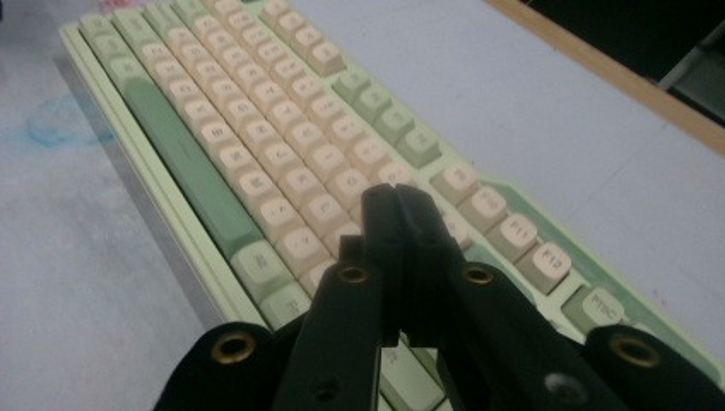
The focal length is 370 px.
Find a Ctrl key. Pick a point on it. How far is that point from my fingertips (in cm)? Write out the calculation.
Where the fingertips would meet: at (391, 227), depth: about 11.2 cm
Ctrl key: at (592, 309), depth: about 15.3 cm
Ahead = object depth - fingertip depth = 15.3 - 11.2 = 4.1 cm
Right of the fingertips: about 8.7 cm
Down from the fingertips: about 3.6 cm
Total distance = sqrt(ahead^2 + right^2 + down^2) = sqrt(4.1^2 + 8.7^2 + 3.6^2) = 10.3 cm
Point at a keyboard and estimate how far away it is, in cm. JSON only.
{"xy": [260, 127], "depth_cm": 19.2}
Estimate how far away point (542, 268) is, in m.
0.16
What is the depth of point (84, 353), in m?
0.15
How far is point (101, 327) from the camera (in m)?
0.15
